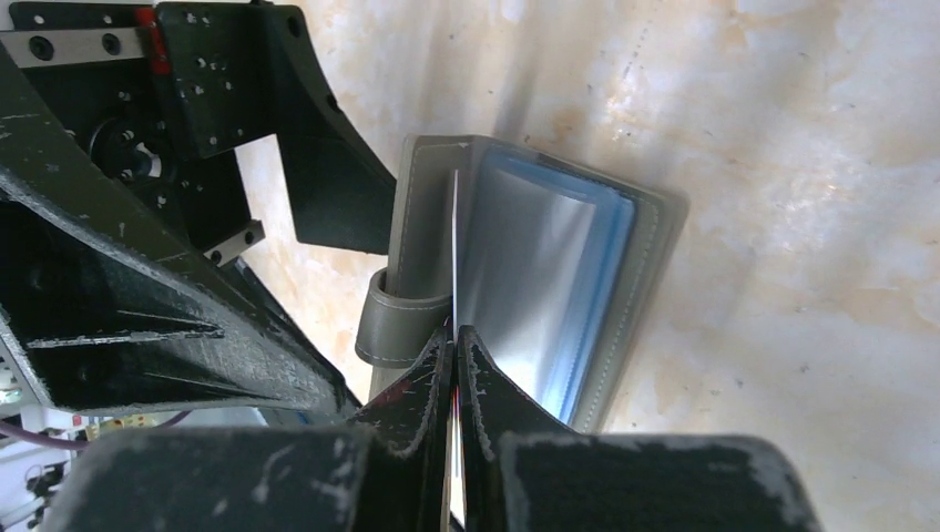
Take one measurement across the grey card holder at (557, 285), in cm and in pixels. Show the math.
Physical size ≈ 8.9 cm
Edge pixels: (390, 256), (638, 321)
Apparent size = √((638 - 390)² + (321 - 256)²) = 256 px
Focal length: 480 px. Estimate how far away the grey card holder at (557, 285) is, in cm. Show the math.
Distance from the camera = focal length × physical size / apparent size = 480 × 8.9 / 256 = 16.7 cm
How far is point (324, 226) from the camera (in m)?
0.217
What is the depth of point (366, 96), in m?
0.266
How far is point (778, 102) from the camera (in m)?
0.129
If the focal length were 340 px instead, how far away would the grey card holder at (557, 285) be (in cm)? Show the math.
Distance from the camera = focal length × physical size / apparent size = 340 × 8.9 / 256 = 11.8 cm
